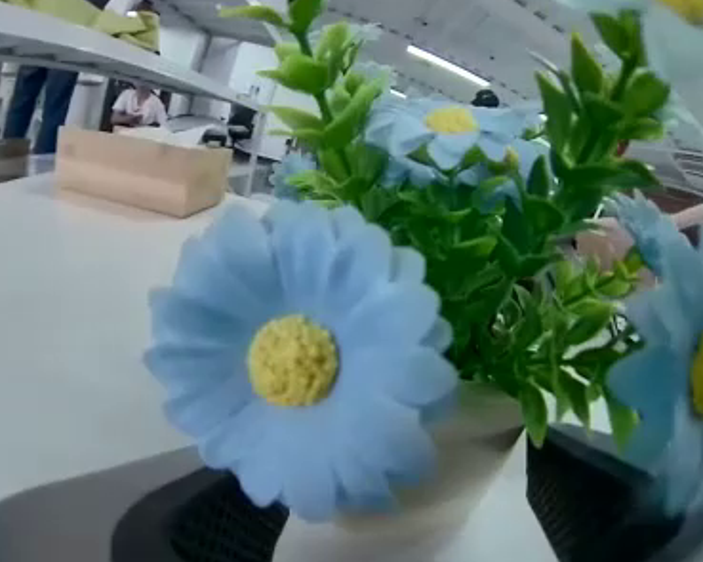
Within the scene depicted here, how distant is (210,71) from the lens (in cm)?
175.2

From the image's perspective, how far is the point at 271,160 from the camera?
5.46 m

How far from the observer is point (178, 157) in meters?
0.31

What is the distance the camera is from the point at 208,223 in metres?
0.35

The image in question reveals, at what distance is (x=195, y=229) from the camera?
1.066ft

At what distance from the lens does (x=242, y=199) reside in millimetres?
497
